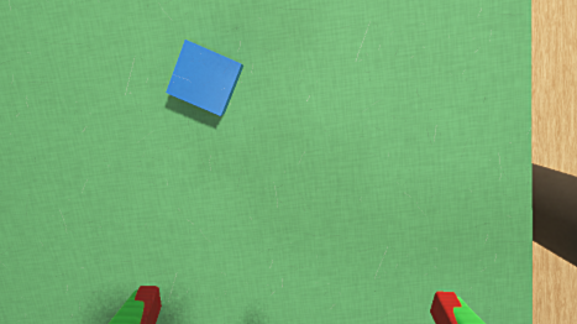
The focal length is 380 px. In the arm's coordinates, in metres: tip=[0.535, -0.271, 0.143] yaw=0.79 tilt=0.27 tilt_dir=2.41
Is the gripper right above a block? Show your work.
Block: at (204, 78)
Spot straight below the gripper: (282, 160)
Offset right in the image ≈ -0.068 m
Offset up in the image ≈ 0.072 m
Image right, in the arm's axes = (cos(yaw), sin(yaw)) = (cos(0.79), sin(0.79)) = (0.704, 0.710)
Image up, in the arm's axes = (-sin(yaw), cos(yaw)) = (-0.710, 0.704)
Move = offset right × image right + offset up × image up = -0.068 × (0.704, 0.710) + 0.072 × (-0.710, 0.704) = (-0.099, 0.002) m
Target = tip + move = (0.535, -0.271) + (-0.099, 0.002) = (0.436, -0.269) m
Distance to move = √((-0.099)² + 0.002²) = 0.099 m
Lined up (within 0.02 m)? 0.099 ≥ 0.02, so no
